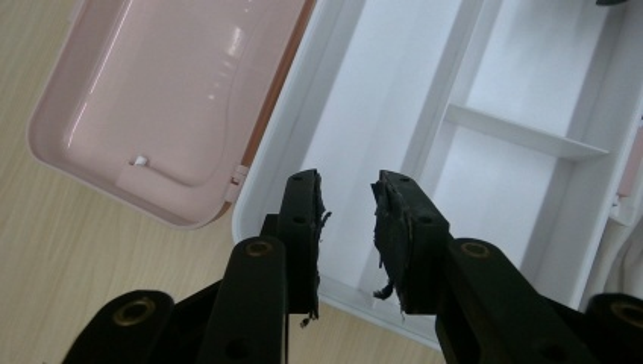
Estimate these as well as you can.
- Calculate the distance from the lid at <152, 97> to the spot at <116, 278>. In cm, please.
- approx. 18.0 centimeters
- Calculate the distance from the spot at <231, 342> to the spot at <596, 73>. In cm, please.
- approx. 22.0 centimeters
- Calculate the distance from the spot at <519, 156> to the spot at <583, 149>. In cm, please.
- approx. 2.7 centimeters
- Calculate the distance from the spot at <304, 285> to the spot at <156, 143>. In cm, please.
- approx. 19.9 centimeters
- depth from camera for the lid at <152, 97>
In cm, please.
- approx. 24.2 centimeters
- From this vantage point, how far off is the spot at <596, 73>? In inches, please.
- approx. 6.9 inches
